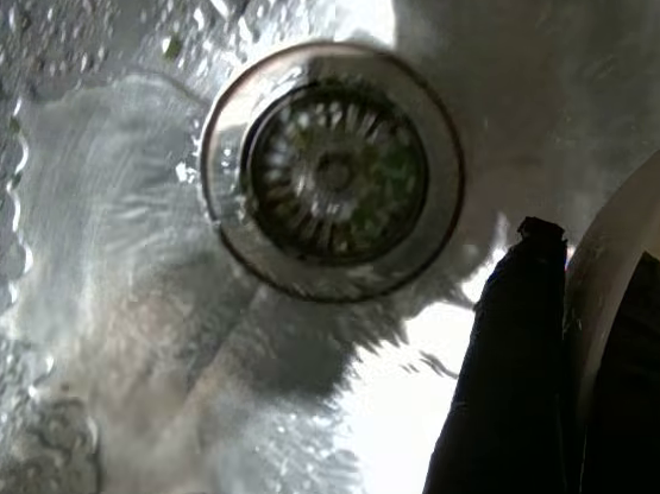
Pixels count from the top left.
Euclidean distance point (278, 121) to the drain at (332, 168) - 3.1 centimeters
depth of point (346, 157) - 37.3 centimeters
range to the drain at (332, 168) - 37.4 centimeters
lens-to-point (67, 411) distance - 40.3 centimeters
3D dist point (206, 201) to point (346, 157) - 6.9 centimeters
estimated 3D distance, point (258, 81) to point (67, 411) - 18.5 centimeters
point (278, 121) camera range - 37.4 centimeters
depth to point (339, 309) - 38.2 centimeters
